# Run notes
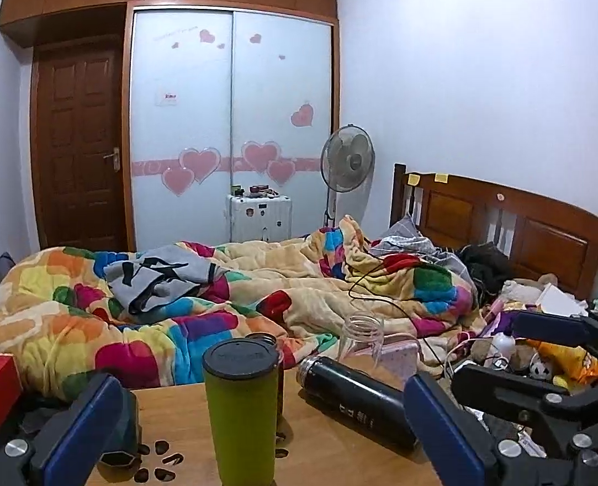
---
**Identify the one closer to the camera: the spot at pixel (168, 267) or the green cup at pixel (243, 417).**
green cup at pixel (243, 417)

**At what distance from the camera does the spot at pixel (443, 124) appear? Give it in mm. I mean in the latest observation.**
1558

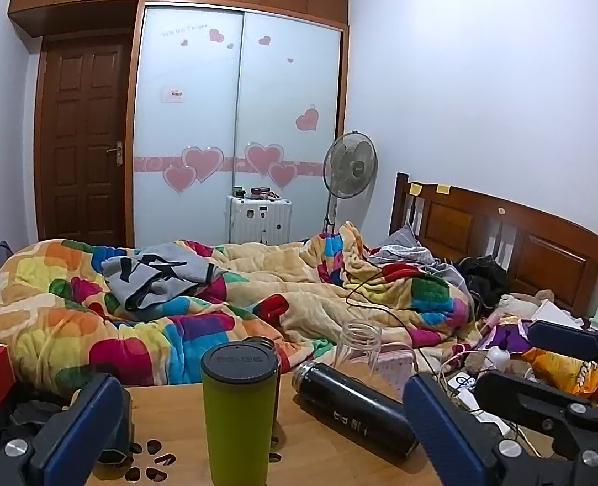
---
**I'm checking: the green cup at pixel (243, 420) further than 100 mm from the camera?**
yep

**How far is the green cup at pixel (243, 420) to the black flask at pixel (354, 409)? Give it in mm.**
209

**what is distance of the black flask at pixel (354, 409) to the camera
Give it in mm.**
404

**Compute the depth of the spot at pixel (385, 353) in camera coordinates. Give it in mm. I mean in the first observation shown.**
704

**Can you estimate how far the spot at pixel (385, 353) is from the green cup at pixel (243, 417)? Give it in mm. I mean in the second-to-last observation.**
520

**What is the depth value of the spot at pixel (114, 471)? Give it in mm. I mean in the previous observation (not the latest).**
291

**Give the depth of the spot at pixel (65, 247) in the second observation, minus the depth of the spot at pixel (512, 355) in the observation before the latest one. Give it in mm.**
223

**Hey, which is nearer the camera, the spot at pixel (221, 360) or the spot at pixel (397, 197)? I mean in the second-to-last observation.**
spot at pixel (221, 360)

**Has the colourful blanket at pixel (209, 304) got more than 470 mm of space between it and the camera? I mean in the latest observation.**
yep

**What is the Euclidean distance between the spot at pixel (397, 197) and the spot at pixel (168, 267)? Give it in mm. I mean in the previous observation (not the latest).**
1390

